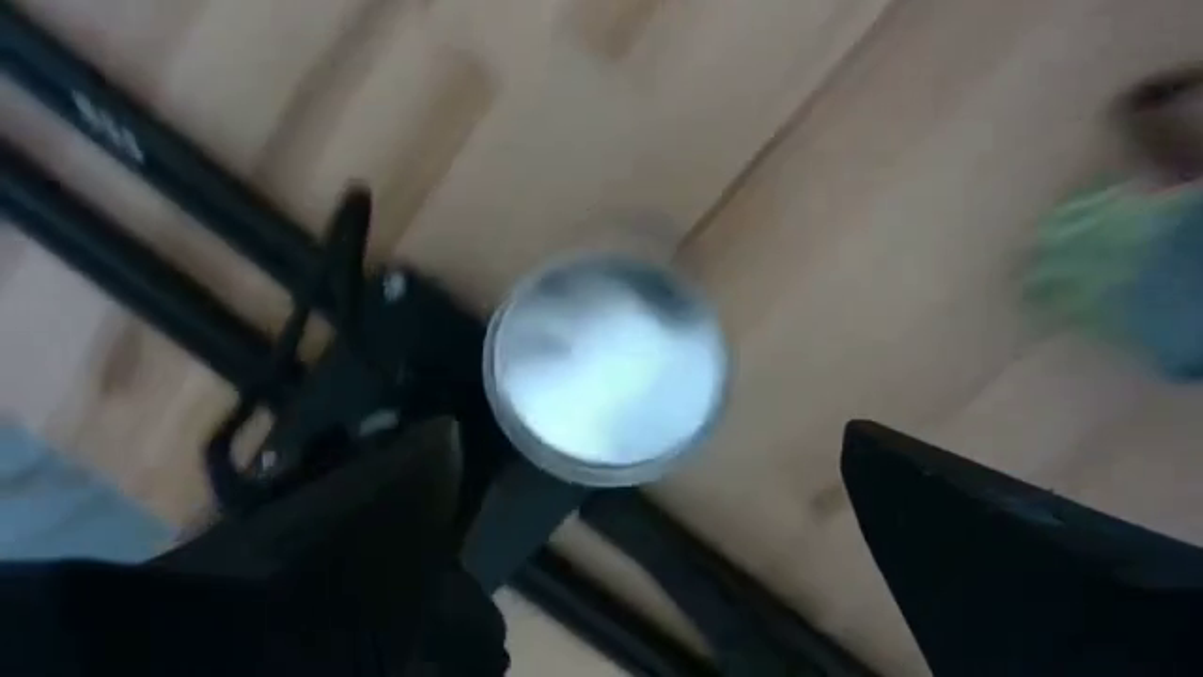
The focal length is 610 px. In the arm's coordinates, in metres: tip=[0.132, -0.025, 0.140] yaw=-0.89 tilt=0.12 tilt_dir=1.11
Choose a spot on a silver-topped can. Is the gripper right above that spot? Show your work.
Silver-topped can: pixel (608, 367)
Going straight down, the gripper lands at: (653, 351)
Gap right in the image ≈ -0.014 m
Gap up in the image ≈ -0.005 m
Image right, in the arm's axes = (cos(yaw), sin(yaw)) = (cos(-0.89), sin(-0.89)) = (0.629, -0.777)
Image up, in the arm's axes = (-sin(yaw), cos(yaw)) = (0.777, 0.629)
Move = gap right * image right + gap up * image up = -0.014 * (0.629, -0.777) + (-0.005) * (0.777, 0.629) = (-0.013, 0.008) m
Target = tip + move = (0.132, -0.025) + (-0.013, 0.008) = (0.119, -0.017) m
Distance to move = sqrt((-0.013)^2 + 0.008^2) = 0.015 m
Lined up (within 0.02 m)? 0.015 < 0.02, so yes
